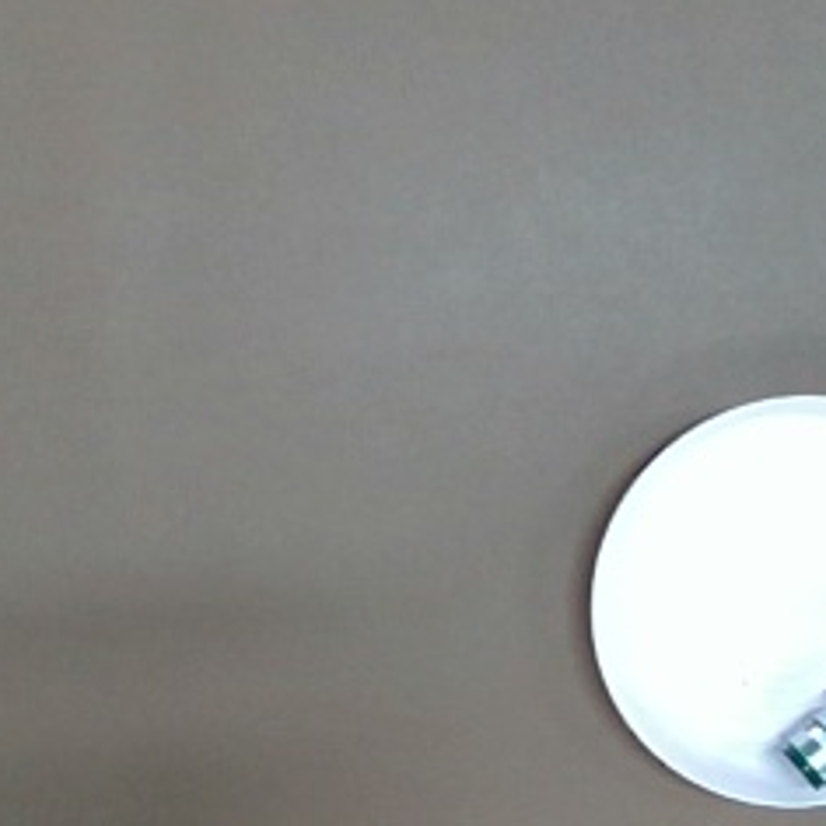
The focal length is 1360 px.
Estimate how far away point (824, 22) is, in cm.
58.8
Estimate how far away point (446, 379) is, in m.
0.609
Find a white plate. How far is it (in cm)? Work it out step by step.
Position in the image: (799, 537)
Edge pixels: (801, 397), (801, 806)
Size in pixels = 806 - 397 = 409 px
True size ≈ 18.4 cm
Depth = focal length · true size / size in pixels = 1360 · 18.4 / 409 = 61.2 cm
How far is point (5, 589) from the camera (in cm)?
62.5
